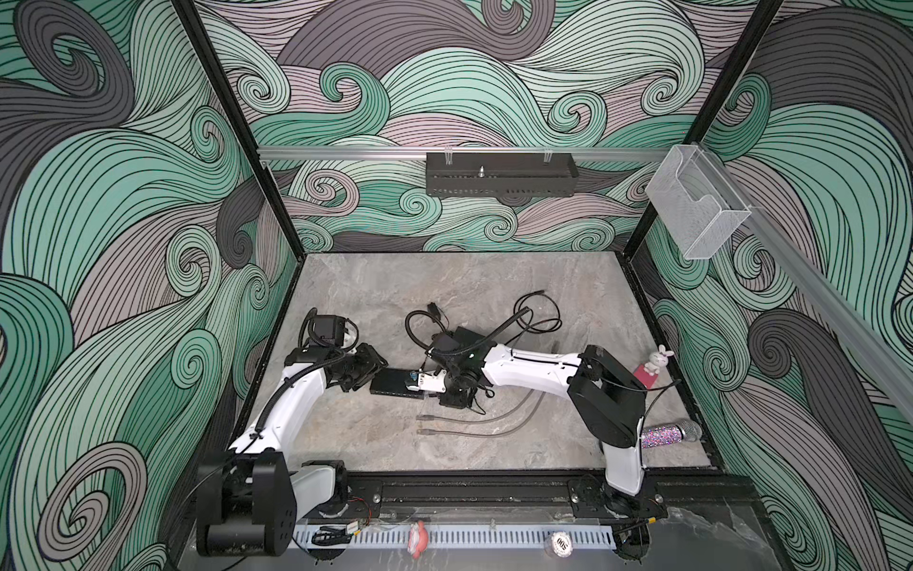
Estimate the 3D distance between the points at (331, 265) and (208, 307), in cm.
44.5
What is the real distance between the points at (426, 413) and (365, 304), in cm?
40.4
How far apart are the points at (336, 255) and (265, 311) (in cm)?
31.0
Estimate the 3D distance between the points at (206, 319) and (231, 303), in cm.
9.6
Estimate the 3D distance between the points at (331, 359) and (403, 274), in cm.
59.6
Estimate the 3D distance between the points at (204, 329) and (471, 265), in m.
0.786
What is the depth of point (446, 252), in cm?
127.4
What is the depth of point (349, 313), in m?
1.079
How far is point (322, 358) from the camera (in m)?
0.596
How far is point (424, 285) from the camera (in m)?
1.160
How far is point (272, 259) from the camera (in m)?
1.104
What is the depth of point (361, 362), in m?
0.755
